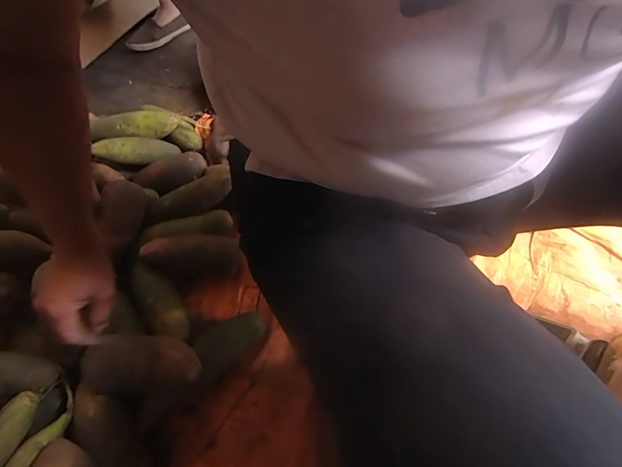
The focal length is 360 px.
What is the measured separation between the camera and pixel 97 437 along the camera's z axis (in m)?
0.47

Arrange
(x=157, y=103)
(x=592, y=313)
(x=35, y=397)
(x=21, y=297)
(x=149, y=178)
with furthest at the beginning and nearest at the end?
(x=157, y=103)
(x=149, y=178)
(x=592, y=313)
(x=21, y=297)
(x=35, y=397)

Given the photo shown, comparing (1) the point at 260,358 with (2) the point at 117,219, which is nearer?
(1) the point at 260,358

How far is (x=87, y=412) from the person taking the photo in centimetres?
48.3

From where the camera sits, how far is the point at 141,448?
0.49m

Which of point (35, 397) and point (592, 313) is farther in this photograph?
point (592, 313)

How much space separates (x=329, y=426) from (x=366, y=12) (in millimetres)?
534

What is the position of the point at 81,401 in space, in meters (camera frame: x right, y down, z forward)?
(-0.309, 0.227, 0.489)

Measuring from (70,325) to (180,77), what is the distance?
2.683 ft

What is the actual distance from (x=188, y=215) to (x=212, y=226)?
0.05m

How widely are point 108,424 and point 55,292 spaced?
0.22 metres

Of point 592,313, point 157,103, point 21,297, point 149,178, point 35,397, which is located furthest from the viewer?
point 157,103

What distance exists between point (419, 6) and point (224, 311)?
58.1 centimetres

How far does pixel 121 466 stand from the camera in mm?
476

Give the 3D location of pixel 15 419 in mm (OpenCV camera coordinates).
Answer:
(-365, 230, 448)

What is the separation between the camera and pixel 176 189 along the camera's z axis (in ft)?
2.26

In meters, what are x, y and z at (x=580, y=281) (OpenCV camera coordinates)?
(0.474, 0.085, 0.638)

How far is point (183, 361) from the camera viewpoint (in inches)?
18.86

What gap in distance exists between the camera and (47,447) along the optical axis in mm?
438

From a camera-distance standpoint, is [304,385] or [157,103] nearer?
[304,385]

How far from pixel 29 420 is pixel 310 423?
367 mm

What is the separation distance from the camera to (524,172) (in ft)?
0.90

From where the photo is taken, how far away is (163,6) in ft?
3.38
